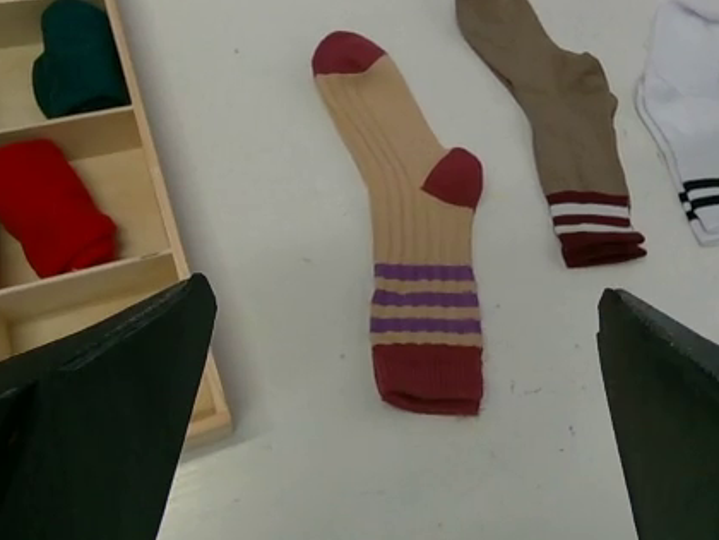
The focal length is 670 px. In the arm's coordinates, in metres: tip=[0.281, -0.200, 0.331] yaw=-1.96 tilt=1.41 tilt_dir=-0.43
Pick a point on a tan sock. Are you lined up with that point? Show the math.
Tan sock: at (423, 186)
Where the gripper would land if it went straight down: (291, 492)
Error right in the image ~ 0.075 m
Error up in the image ~ 0.225 m
Image right, in the arm's axes = (cos(yaw), sin(yaw)) = (cos(-1.96), sin(-1.96)) = (-0.379, -0.925)
Image up, in the arm's axes = (-sin(yaw), cos(yaw)) = (0.925, -0.379)
Move = error right * image right + error up * image up = 0.075 * (-0.379, -0.925) + 0.225 * (0.925, -0.379) = (0.180, -0.155) m
New position = tip + move = (0.281, -0.200) + (0.180, -0.155) = (0.461, -0.355) m
Length of the move = sqrt(0.180**2 + (-0.155)**2) = 0.238 m
Lined up (within 0.02 m)? 0.238 >= 0.02, so no
